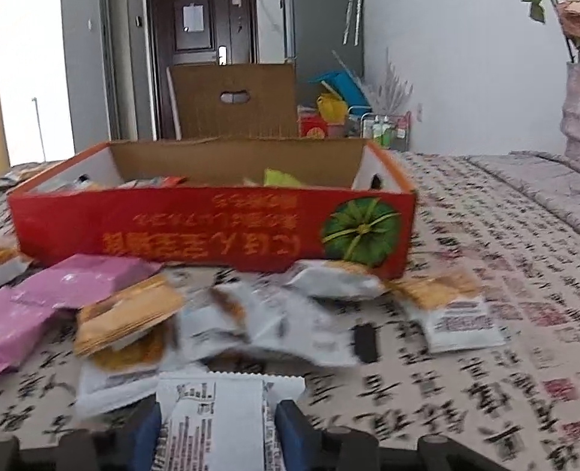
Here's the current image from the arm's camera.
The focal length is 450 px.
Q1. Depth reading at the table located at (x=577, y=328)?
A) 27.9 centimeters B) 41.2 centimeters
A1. A) 27.9 centimeters

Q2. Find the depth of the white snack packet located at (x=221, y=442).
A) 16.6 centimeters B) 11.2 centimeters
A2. B) 11.2 centimeters

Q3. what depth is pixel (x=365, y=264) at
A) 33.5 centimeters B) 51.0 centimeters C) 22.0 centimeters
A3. A) 33.5 centimeters

